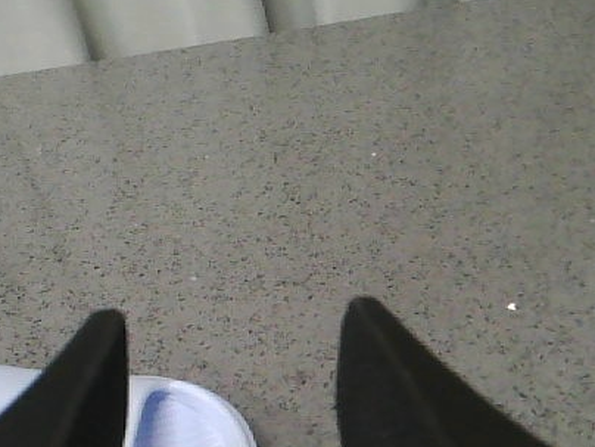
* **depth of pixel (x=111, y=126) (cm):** 55.2
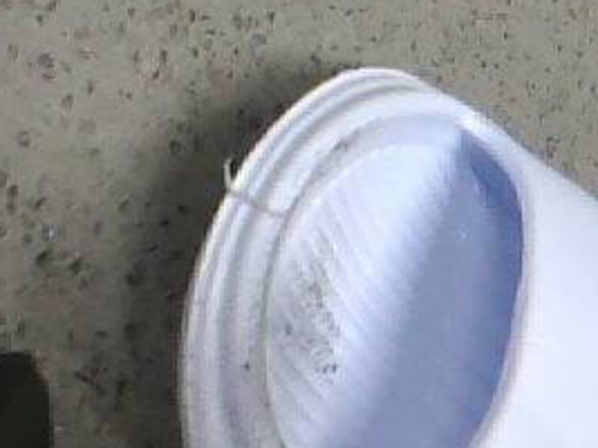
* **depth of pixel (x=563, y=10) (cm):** 28.3
